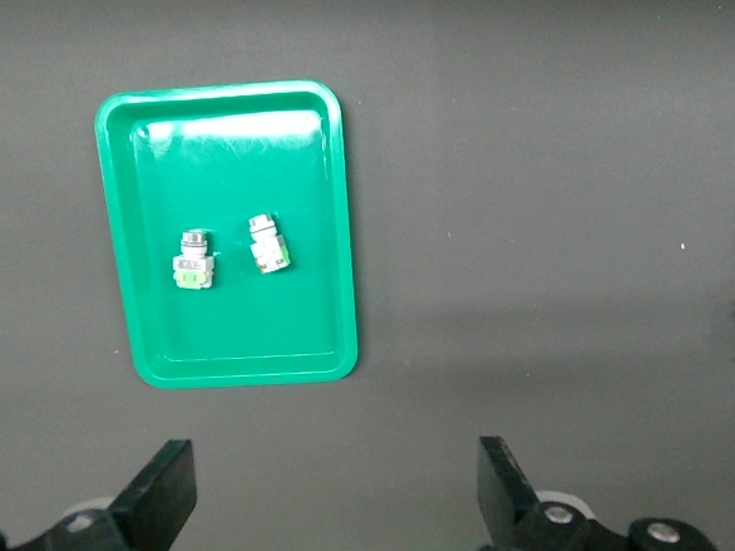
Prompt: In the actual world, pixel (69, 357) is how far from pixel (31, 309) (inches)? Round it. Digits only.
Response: 3

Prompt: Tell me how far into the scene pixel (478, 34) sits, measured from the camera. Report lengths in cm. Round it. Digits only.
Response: 52

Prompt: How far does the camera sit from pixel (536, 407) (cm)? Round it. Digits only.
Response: 60

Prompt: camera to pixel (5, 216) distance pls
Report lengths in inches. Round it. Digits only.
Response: 22

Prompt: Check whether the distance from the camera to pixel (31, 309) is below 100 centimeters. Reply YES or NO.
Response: YES

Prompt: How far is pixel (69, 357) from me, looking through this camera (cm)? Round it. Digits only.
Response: 60

